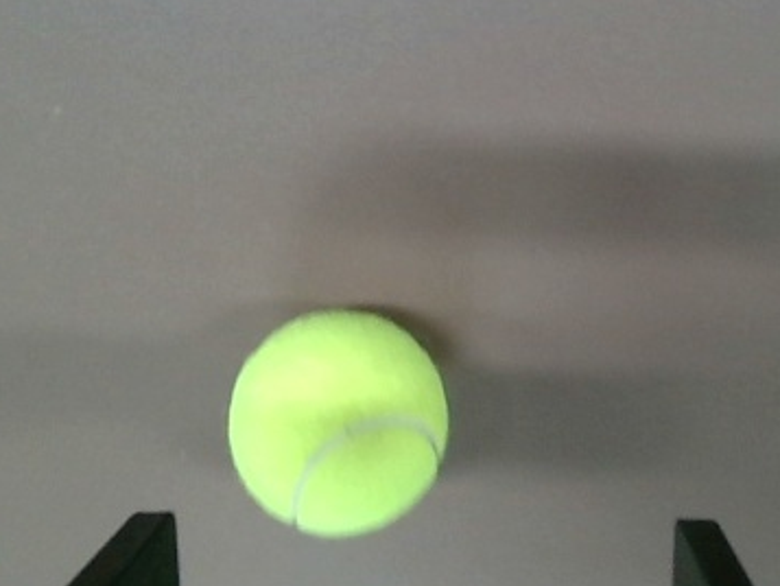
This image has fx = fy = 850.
find the forward offset of the tennis ball located at (x=339, y=412) from the fingertips along the gripper's pointing direction
about 0.067 m

How much should the claw move across and up or down to aim at the tennis ball located at (x=339, y=412)?
0.029 m to the left and 0.002 m up

